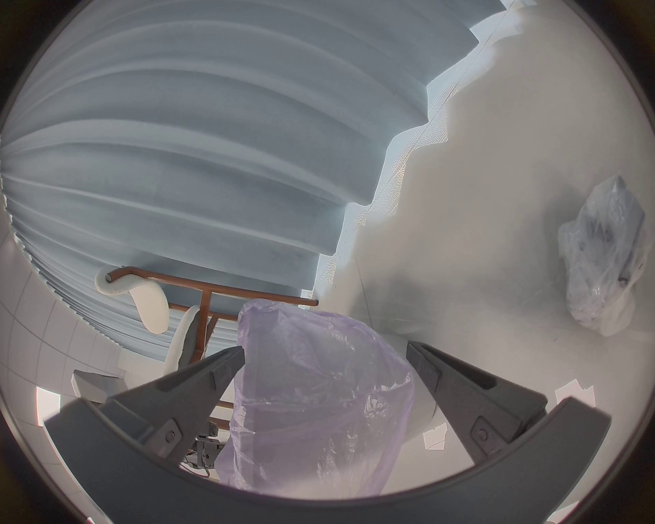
Pixel x=453, y=344 has a depth from the camera of 192 millimeters.
Of pixel x=281, y=276 and pixel x=411, y=175, the more distant from the viewpoint is pixel x=281, y=276.
The camera sees pixel x=331, y=165 at a depth of 356 millimeters.
